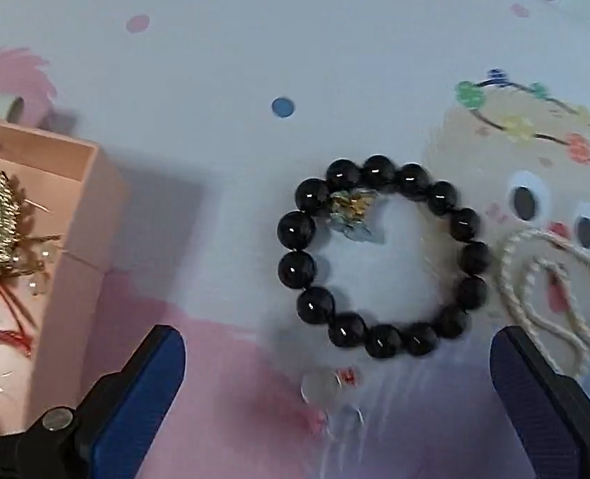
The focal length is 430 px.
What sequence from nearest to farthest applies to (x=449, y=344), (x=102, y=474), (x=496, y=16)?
(x=102, y=474)
(x=449, y=344)
(x=496, y=16)

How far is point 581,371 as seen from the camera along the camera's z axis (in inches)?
7.13

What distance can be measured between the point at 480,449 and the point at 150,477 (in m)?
0.144

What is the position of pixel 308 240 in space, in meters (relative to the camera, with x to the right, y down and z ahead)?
(0.005, 0.001, 0.170)

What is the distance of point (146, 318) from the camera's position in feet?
0.544

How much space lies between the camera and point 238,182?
182 mm

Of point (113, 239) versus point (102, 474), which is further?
point (113, 239)

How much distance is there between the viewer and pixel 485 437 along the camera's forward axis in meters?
0.170

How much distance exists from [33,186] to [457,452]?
0.729ft

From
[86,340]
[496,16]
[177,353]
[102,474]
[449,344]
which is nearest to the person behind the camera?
[102,474]

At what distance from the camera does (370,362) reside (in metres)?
0.173

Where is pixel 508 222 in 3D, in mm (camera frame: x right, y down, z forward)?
(104, -7, 194)

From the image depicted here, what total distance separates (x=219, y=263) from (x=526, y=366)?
0.122 meters

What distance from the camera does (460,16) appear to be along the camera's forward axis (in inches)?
8.67

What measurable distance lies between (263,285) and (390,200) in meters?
0.067

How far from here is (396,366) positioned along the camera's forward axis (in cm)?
17.3

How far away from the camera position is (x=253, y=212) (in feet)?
0.592

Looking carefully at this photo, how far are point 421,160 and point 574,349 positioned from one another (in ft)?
0.415

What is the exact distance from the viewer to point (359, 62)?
20.3 centimetres

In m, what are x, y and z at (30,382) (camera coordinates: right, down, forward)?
(-0.082, 0.045, 0.110)

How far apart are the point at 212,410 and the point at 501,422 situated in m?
0.129

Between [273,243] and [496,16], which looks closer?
[273,243]
